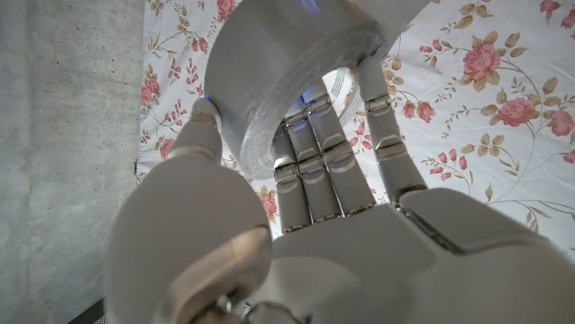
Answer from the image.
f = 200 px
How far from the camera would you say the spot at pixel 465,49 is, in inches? ~15.3 inches
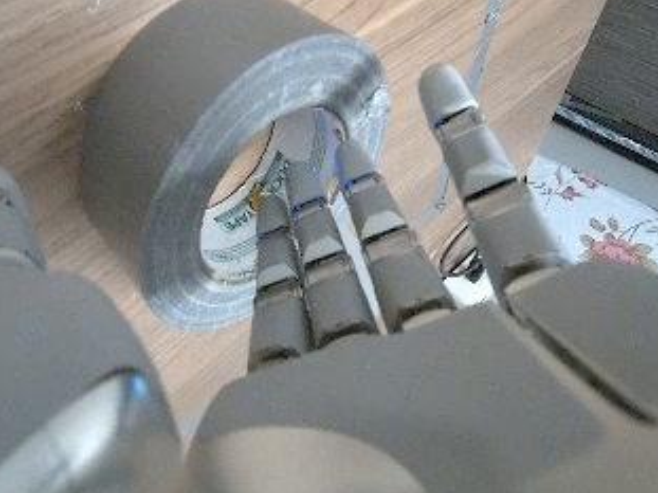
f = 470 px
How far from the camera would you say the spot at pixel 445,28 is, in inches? ~12.2 inches
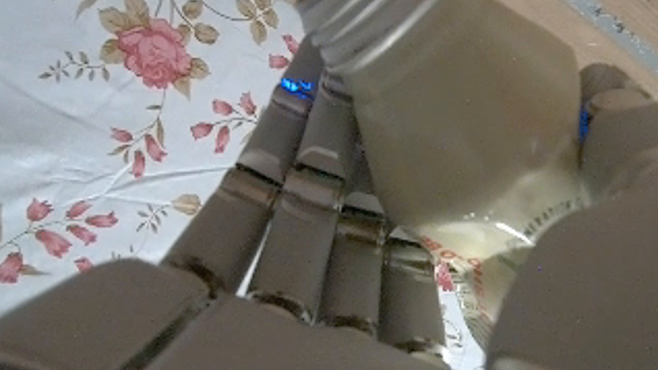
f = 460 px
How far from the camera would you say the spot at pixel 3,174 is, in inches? ~16.5 inches
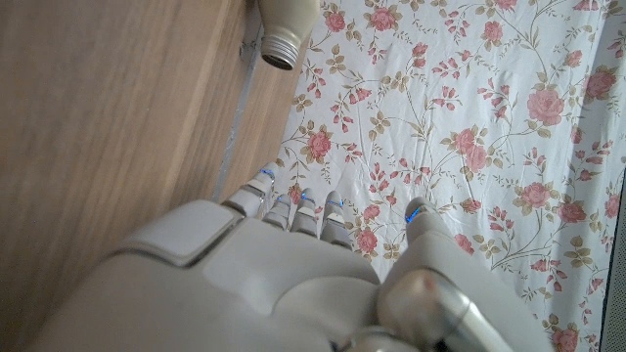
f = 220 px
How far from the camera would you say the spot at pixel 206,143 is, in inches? ~7.9 inches
